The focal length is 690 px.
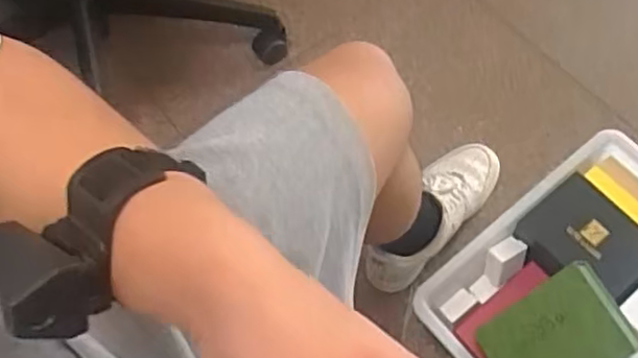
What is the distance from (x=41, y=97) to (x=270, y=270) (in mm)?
174

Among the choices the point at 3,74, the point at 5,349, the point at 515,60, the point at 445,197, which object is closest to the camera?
the point at 3,74

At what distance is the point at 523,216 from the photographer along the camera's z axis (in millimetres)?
989

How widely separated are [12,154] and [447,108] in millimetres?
972

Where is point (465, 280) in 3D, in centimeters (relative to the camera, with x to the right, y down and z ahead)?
(22.2, 15.2, 102.0)

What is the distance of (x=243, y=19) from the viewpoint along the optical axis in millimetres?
1242

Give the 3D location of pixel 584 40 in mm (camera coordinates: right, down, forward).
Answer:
(521, -273, 1296)

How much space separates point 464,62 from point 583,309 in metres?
0.60

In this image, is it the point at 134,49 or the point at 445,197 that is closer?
the point at 445,197

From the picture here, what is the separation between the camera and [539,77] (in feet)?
4.11

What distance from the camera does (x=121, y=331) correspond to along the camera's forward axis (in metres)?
0.48

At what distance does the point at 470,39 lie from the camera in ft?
4.27

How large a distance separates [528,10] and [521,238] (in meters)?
0.57

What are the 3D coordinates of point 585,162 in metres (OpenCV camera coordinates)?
(0.405, -0.026, 1.006)

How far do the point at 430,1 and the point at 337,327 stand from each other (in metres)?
1.14

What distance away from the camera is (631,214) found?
97.5 centimetres

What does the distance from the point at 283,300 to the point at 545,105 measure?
1.06 metres

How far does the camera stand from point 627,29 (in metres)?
1.30

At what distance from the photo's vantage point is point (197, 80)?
1330 mm

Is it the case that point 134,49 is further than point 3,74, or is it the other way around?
point 134,49

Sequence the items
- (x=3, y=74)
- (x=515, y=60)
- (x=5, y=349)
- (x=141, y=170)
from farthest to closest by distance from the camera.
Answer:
(x=515, y=60) → (x=5, y=349) → (x=3, y=74) → (x=141, y=170)

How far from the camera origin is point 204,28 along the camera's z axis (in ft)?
4.16
